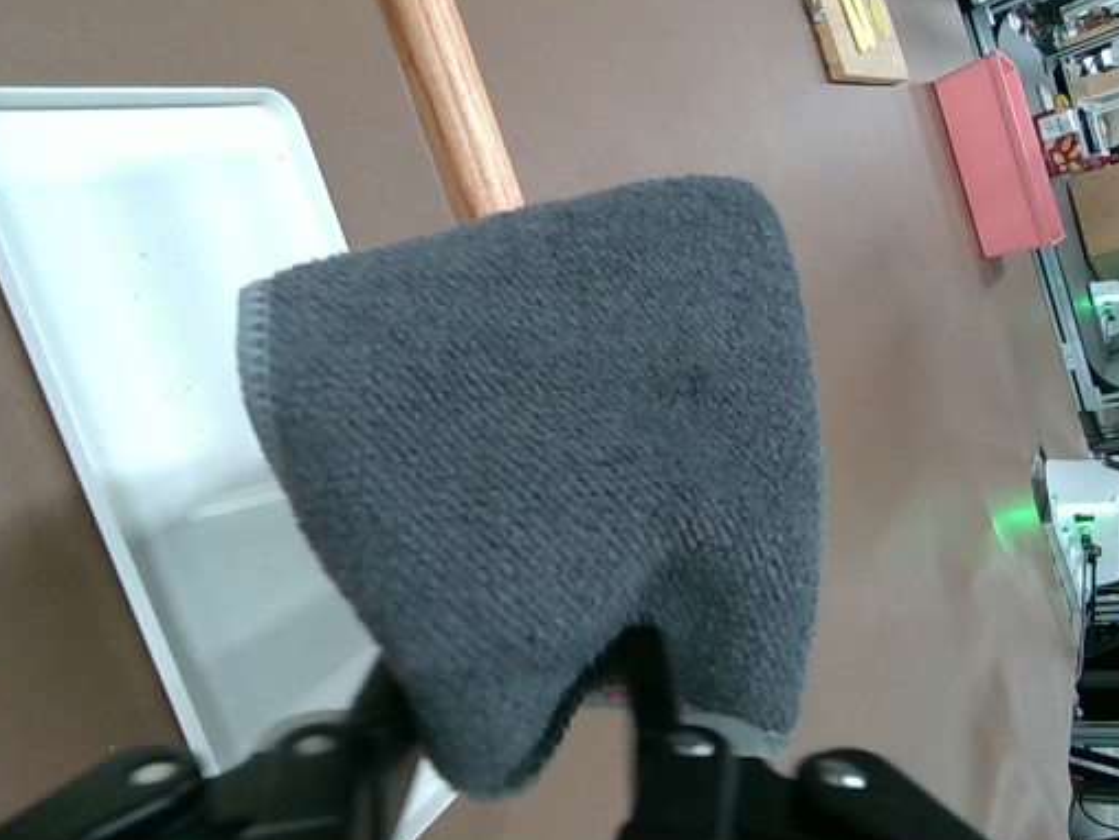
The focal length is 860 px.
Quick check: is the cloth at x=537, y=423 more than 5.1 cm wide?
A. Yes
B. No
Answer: A
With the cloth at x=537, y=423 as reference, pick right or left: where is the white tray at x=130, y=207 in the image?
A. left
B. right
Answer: A
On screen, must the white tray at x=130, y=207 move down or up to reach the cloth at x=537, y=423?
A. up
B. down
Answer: B
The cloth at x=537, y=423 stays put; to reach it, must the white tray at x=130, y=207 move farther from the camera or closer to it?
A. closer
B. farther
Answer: A
